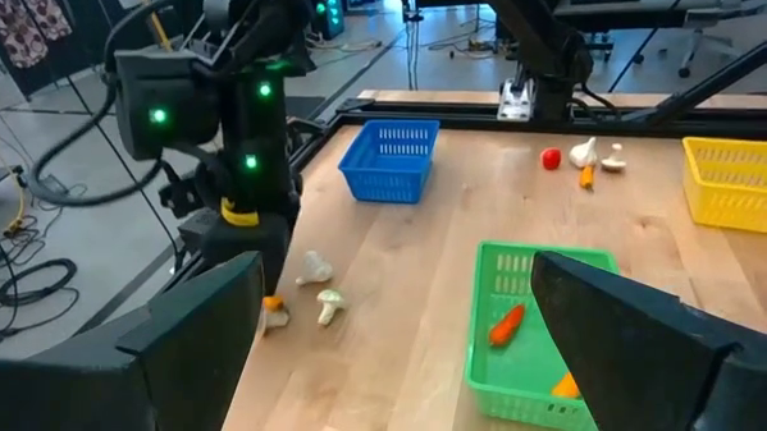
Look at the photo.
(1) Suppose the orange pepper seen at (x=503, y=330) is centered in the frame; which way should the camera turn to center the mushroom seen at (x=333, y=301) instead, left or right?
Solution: left
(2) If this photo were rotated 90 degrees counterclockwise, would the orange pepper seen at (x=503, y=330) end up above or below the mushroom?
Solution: above
